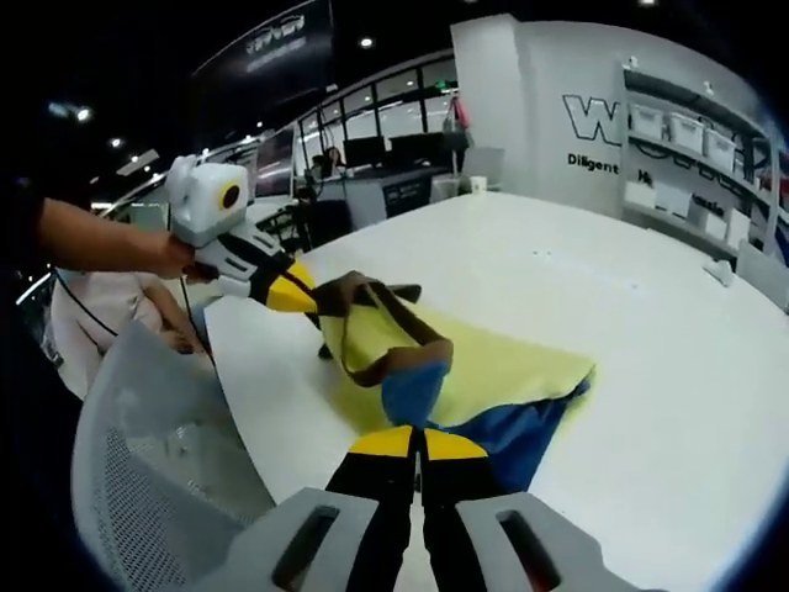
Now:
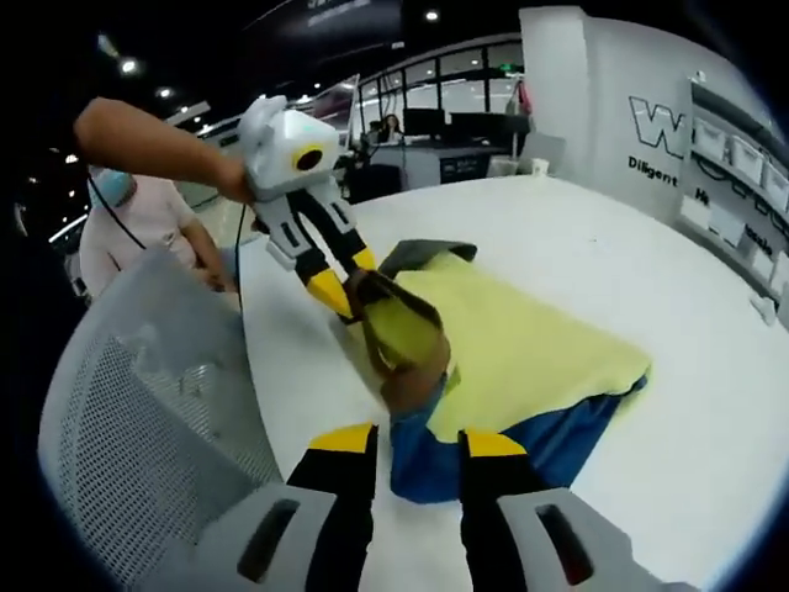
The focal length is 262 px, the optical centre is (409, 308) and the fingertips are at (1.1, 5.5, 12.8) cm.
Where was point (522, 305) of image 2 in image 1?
[468, 335]
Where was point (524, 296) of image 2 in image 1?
[470, 326]
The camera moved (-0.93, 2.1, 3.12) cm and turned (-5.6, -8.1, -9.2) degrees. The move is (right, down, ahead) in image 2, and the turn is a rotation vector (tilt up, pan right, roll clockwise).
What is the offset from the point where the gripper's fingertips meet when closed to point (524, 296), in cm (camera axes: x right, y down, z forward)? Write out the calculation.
In image 1: (470, 326)
Lens distortion: too large to triangulate
Depth by eye ≈ 28.1 cm
Right of the camera ≈ 13.3 cm
Down from the camera ≈ -1.4 cm
From the fingertips = (right, down, depth) − fingertips = (13.3, -1.4, 28.1) − (1.1, 5.5, 12.8) = (12.2, -6.9, 15.3) cm
Is that point where the fingertips would close? no
